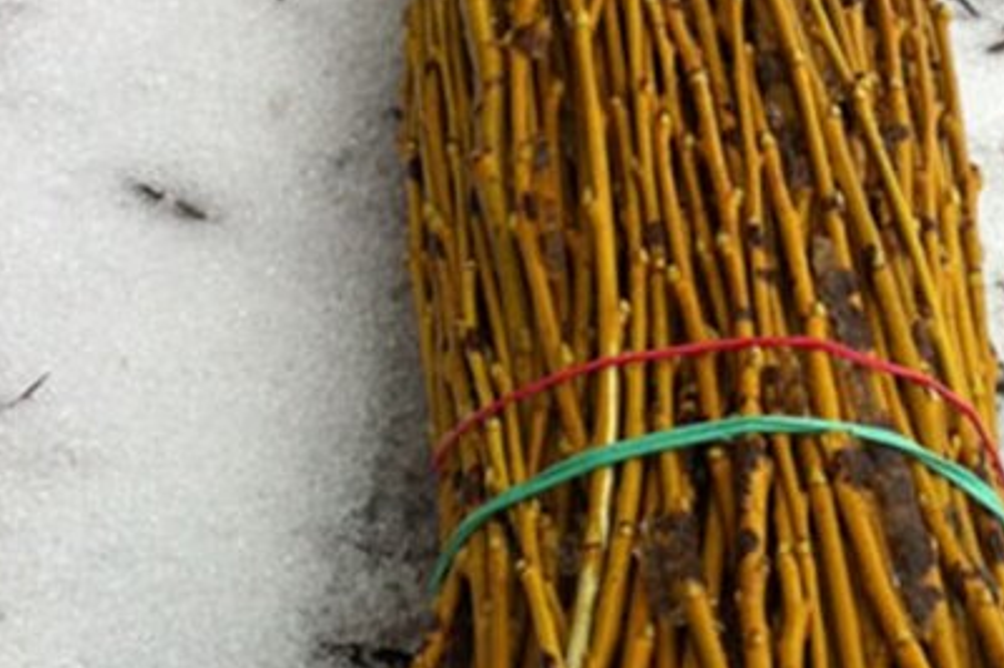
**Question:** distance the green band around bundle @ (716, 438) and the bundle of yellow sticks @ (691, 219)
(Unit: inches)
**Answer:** 4.3in.

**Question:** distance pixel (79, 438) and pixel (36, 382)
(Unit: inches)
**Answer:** 1.2in.

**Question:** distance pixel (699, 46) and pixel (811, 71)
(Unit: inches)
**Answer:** 1.8in.

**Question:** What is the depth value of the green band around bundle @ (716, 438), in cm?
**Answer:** 96.8cm.

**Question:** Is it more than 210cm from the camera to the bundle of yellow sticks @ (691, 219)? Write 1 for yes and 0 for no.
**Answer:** 0

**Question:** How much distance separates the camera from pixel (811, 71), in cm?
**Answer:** 110.4cm.

